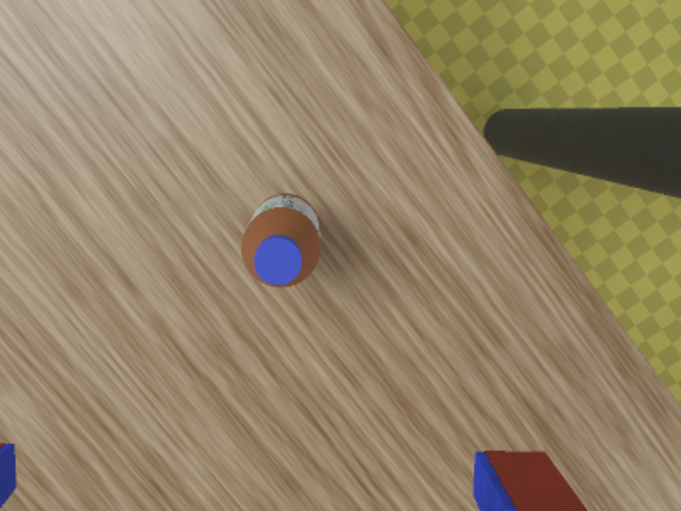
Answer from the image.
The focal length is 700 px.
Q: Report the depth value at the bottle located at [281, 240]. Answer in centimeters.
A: 43.3 cm
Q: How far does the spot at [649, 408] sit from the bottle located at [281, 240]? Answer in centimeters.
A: 37.2 cm
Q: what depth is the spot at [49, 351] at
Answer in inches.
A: 22.8 in
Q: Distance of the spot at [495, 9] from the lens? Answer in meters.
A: 1.289 m
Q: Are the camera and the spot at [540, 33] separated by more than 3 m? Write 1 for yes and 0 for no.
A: 0
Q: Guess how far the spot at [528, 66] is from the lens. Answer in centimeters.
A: 131.3 cm
